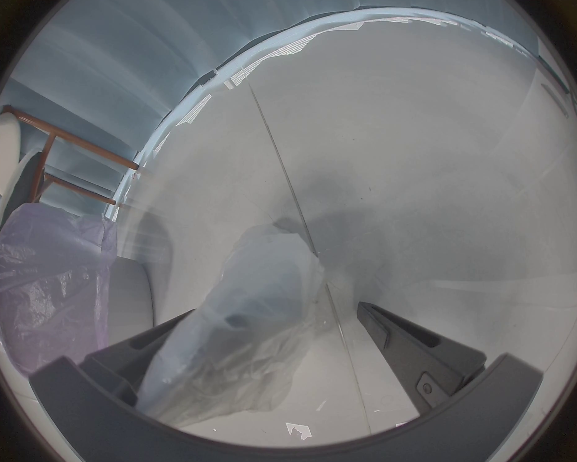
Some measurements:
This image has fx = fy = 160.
What depth does the camera see the surface at (267, 172) at (cm)? Reply in plain English.
As far as I can tell, the surface at (267, 172) is 14.3 centimetres from the camera.
Would the surface at (407, 124) be farther from the viewpoint than the surface at (400, 307)?
Yes.
Of the surface at (324, 254) and the surface at (199, 237), is the latter farther from the camera?
Yes.
Has the surface at (347, 108) got more than 6 centimetres of space between it and the camera?
Yes.
In three-dimensional space, how far apart are the surface at (340, 253) and the surface at (199, 237) (cm)? Reply in plain English.
The straight-line distance between the surface at (340, 253) and the surface at (199, 237) is 14.9 centimetres.
Say whether the surface at (340, 253) is located less than 25 centimetres from the camera that shot this.
Yes.
